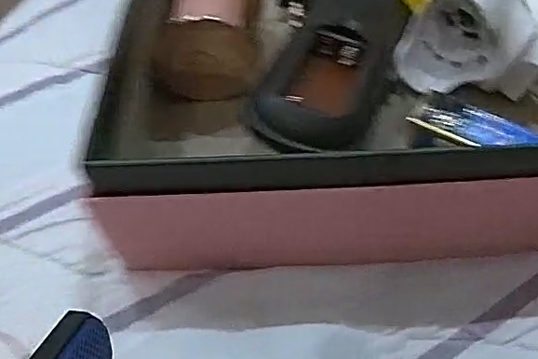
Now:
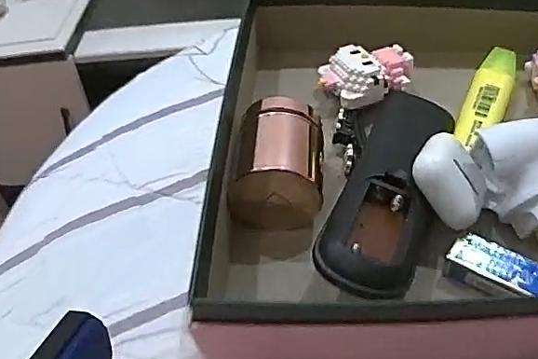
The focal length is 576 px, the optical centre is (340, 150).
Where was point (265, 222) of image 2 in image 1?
[195, 93]
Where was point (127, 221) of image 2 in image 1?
[45, 100]
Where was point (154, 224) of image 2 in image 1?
[73, 101]
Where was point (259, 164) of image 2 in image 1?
[181, 14]
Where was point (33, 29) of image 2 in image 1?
out of view
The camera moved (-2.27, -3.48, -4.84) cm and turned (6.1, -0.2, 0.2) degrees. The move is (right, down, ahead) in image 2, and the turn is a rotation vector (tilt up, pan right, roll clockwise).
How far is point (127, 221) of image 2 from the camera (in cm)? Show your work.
Same point in image 1: (45, 100)
Lens distortion: too large to triangulate
Depth ≈ 29.4 cm
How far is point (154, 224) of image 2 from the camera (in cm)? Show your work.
Same point in image 1: (73, 101)
Lens distortion: too large to triangulate
Depth ≈ 29.4 cm
